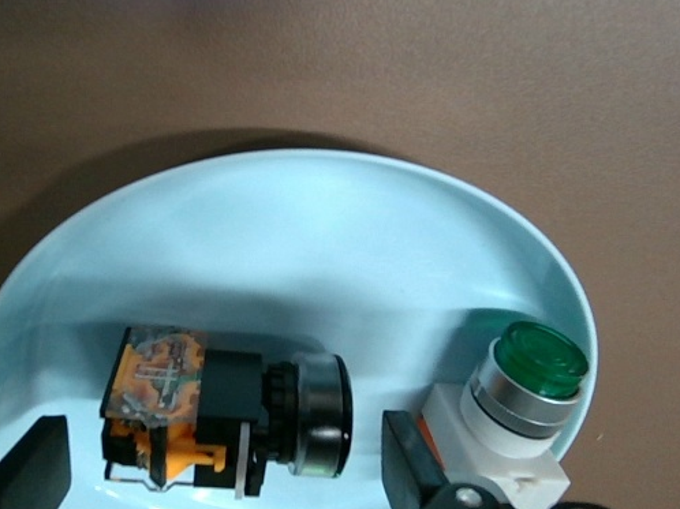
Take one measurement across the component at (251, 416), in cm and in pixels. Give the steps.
Physical size ≈ 6.7 cm
Endpoints: (103, 403), (352, 425)
Apparent size = √((352 - 103)² + (425 - 403)²) = 250 px
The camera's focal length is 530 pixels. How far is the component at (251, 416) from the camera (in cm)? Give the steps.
Distance = focal length · physical size / apparent size = 530 · 6.7 / 250 = 14.2 cm
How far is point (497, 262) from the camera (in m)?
0.153
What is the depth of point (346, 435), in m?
0.142
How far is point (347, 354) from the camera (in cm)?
17.2
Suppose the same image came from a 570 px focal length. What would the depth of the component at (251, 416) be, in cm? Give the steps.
Distance = focal length · physical size / apparent size = 570 · 6.7 / 250 = 15.3 cm
